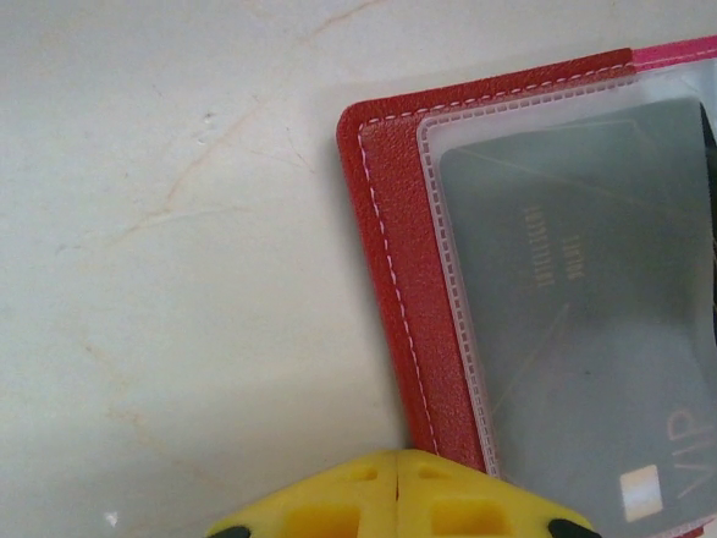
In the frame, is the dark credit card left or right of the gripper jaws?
right
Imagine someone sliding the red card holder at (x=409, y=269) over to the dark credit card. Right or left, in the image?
right
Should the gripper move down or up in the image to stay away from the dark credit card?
down
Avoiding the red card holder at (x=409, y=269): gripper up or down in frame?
down
